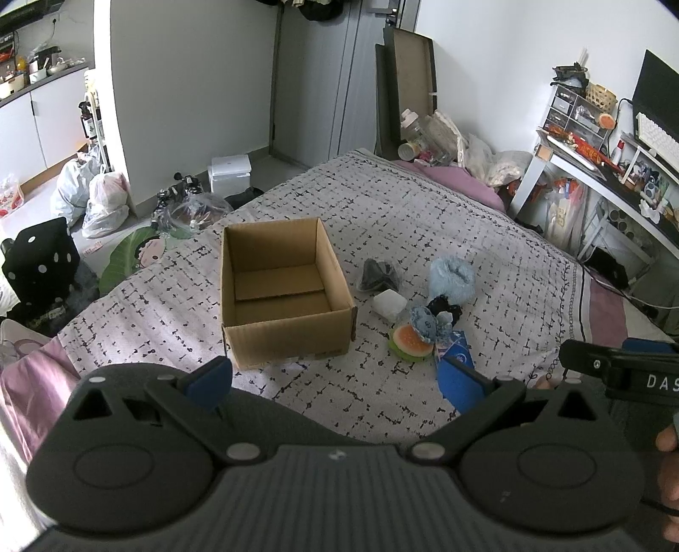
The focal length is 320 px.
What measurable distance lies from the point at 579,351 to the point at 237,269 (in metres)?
0.482

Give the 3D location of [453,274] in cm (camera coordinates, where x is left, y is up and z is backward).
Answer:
(-18.0, 1.5, -46.3)

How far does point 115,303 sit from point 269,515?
0.516m

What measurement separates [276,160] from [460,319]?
1.631 metres

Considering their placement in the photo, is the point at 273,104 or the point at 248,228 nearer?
the point at 248,228

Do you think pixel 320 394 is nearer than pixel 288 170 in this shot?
Yes

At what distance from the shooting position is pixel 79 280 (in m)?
0.965

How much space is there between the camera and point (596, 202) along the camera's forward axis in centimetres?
88.9

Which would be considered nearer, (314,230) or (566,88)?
(314,230)

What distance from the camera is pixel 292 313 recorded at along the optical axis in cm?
46.7

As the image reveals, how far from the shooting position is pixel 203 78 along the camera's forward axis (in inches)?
45.64

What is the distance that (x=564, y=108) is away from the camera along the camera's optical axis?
0.703m

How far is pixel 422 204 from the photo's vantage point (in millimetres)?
718

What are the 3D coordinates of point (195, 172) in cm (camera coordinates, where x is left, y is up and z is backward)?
(72.7, 57.5, -144.6)

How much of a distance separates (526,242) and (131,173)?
1520mm

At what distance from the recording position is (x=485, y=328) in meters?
0.473

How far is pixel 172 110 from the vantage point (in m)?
1.137

